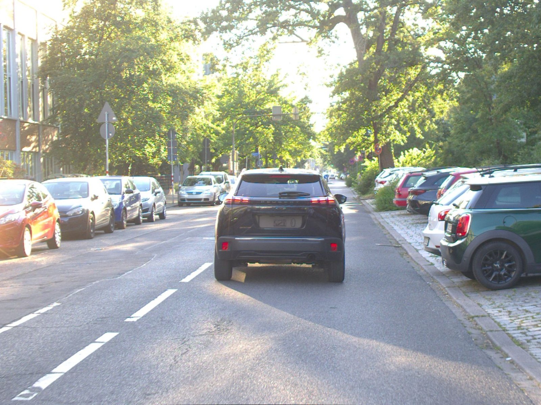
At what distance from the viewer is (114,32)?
2368 inches

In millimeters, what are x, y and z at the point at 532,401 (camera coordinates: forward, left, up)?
(7782, -1749, -1327)

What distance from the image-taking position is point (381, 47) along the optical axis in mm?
67500

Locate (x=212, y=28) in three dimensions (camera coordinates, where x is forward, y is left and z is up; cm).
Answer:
(6258, 313, 936)

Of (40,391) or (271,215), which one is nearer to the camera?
(40,391)

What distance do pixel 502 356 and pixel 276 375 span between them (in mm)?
2447

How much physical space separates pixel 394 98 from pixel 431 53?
9.89ft

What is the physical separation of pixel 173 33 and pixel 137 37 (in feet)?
28.2

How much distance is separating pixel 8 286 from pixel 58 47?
4651 centimetres

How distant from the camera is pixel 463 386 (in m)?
8.24

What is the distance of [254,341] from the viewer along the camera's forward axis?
1026 centimetres

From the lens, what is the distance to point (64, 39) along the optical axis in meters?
57.8

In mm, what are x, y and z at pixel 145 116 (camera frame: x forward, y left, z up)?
(57271, 6176, 4222)

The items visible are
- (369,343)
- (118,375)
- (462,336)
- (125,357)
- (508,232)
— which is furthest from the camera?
(508,232)

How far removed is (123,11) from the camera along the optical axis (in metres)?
58.4

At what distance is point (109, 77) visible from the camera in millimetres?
57047

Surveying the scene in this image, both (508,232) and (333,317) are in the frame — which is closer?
(333,317)

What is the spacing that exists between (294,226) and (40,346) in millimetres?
5413

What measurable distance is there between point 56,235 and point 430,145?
4779 centimetres

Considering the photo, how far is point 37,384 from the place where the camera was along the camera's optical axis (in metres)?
8.18

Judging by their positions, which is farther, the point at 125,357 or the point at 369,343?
the point at 369,343

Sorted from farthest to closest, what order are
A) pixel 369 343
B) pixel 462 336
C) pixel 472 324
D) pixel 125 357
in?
pixel 472 324, pixel 462 336, pixel 369 343, pixel 125 357

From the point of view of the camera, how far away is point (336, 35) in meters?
58.7
